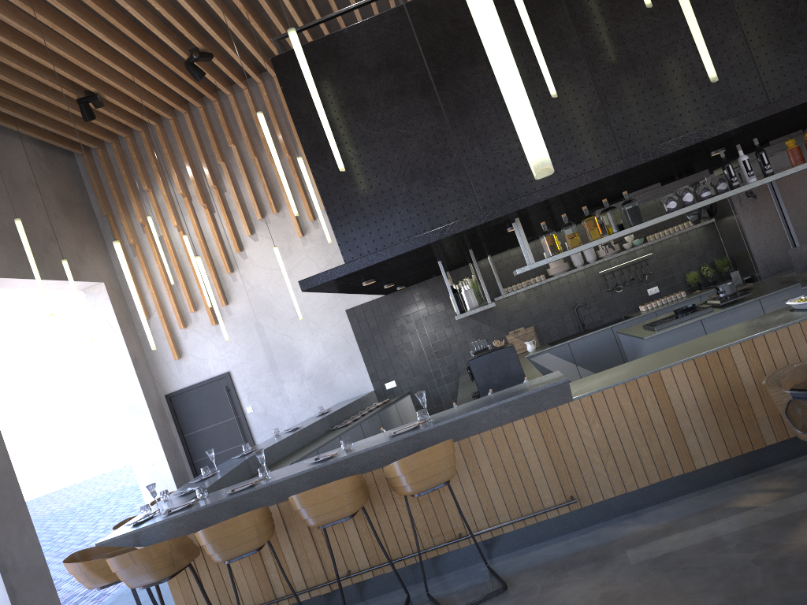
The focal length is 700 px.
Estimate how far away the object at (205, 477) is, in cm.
676.8
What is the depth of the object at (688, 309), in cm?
731.4
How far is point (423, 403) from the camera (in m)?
5.146
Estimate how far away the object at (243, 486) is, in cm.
522.7
